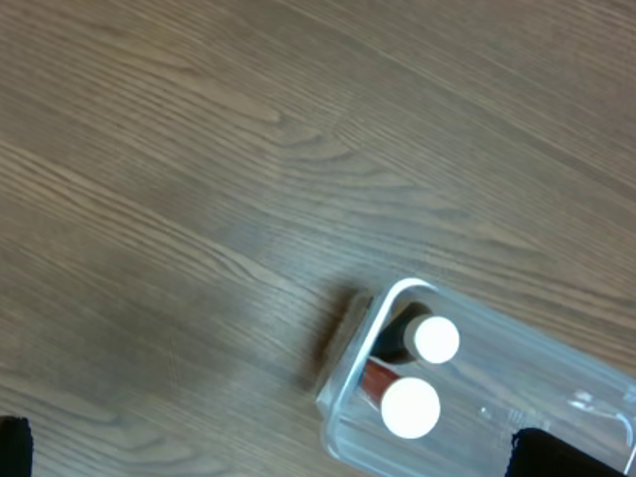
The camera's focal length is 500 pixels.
The axial distance from the jaws to the white cap near x=411, y=402 is 15.1 cm.
With respect to the fingers, the white cap near x=411, y=402 is located on the right.
